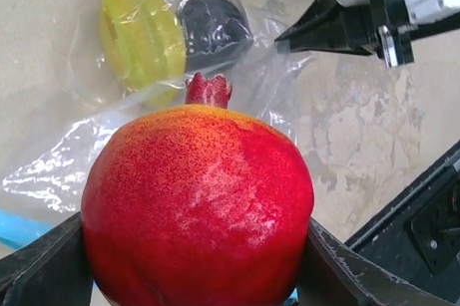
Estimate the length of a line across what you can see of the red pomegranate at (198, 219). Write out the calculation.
Real size ≈ 6.8 cm
Edges: (113, 134), (282, 303)
Size in the image = √((282 - 113)² + (303 - 134)²) = 239 px
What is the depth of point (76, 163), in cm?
32.3
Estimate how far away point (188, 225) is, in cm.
10.6
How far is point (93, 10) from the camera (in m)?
0.35
